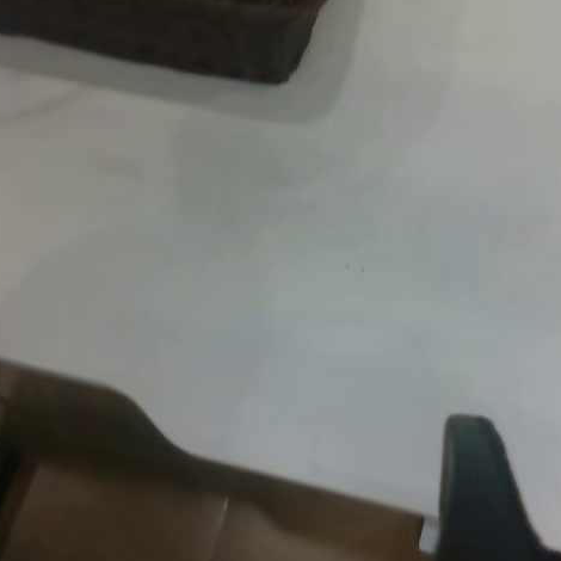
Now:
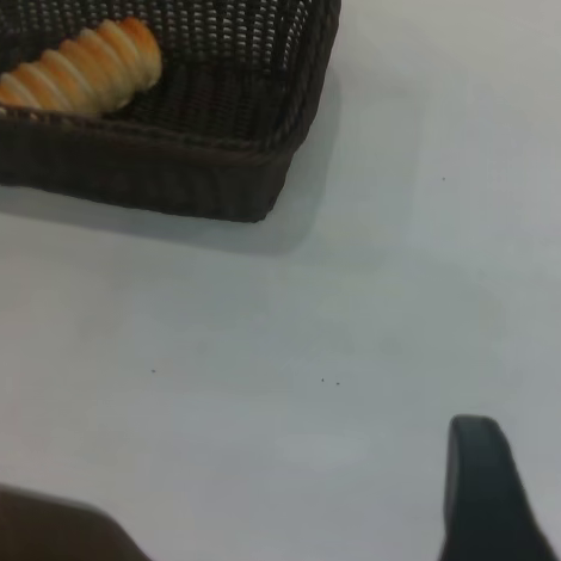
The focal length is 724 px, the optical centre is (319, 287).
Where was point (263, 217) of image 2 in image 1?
[286, 79]
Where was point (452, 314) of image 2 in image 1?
[489, 193]
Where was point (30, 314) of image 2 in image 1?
[39, 181]
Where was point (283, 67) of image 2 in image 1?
out of view
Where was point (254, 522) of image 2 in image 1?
[272, 404]
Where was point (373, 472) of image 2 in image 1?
[394, 358]
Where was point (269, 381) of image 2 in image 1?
[289, 261]
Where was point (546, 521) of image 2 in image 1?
out of view
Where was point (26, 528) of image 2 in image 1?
[45, 401]
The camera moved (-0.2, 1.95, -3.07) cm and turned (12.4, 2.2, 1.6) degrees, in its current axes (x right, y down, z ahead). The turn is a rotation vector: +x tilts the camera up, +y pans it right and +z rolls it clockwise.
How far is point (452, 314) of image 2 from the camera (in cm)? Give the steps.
Same point in image 1: (489, 193)
Lens distortion: small
Corrected for the turn = (489, 193) rotated by (-12.4, -2.2, -1.6) degrees = (459, 346)
Parallax in y = 346 − 314 = 32 px
Pixels from centre = 346 − 287 = 59 px
Depth = (focal length × move down − pixels from centre × move ahead) ÷ parallax = (724 × 1.95 − 59 × (-3.07)) ÷ 32 = (1411.8 − (-181.13)) ÷ 32 = 1592.93 ÷ 32 = 49.8 cm
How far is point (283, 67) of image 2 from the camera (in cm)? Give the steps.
Same point in image 1: out of view, so can't triangulate
Depth ≈ 58.8 cm
